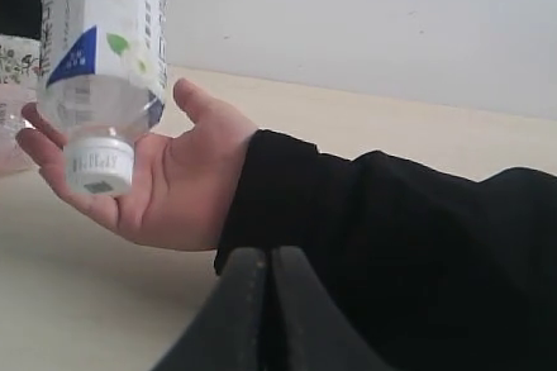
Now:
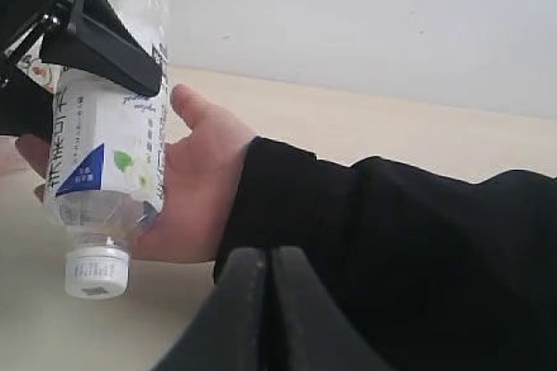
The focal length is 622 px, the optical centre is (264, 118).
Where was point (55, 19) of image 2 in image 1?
moved
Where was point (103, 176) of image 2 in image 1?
moved
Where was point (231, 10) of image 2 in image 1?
[231, 10]
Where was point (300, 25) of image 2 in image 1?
[301, 25]
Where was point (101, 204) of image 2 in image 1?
moved
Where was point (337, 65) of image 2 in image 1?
[337, 64]
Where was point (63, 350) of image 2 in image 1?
[65, 343]
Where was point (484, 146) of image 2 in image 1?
[484, 144]
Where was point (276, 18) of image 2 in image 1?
[277, 17]
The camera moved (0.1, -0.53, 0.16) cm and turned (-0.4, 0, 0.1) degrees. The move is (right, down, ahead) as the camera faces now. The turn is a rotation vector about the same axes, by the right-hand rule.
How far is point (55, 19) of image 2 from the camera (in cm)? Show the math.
Same point in image 1: it moved, so can't triangulate
Depth ~ 28.2 cm
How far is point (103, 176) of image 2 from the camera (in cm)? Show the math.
Same point in image 1: it moved, so can't triangulate
Depth ~ 27.6 cm
